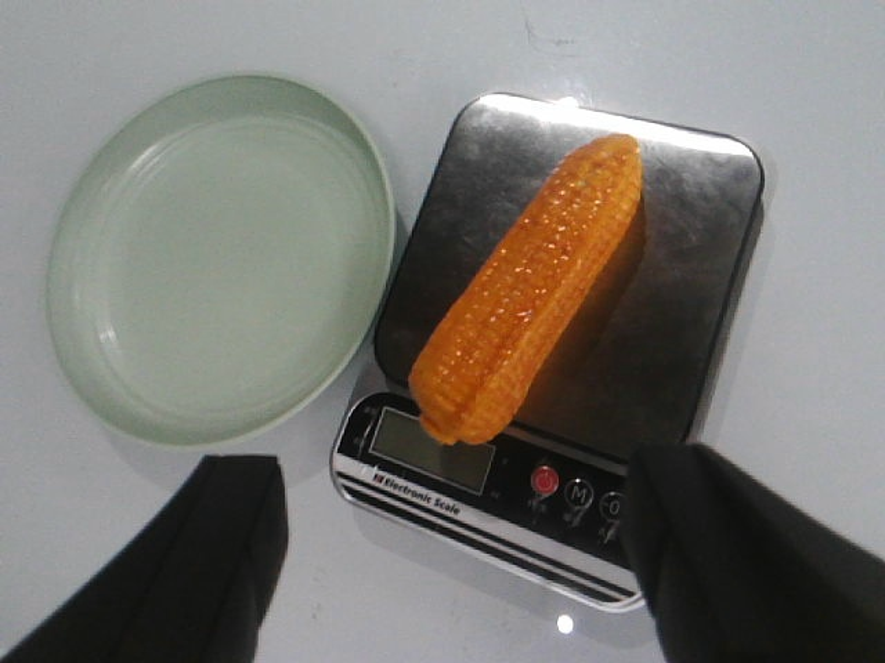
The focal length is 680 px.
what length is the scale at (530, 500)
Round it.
approx. 20 centimeters
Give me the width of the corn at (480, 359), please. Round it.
approx. 4 centimeters
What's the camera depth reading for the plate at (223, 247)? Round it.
approx. 37 centimeters
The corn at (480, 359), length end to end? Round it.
approx. 14 centimeters
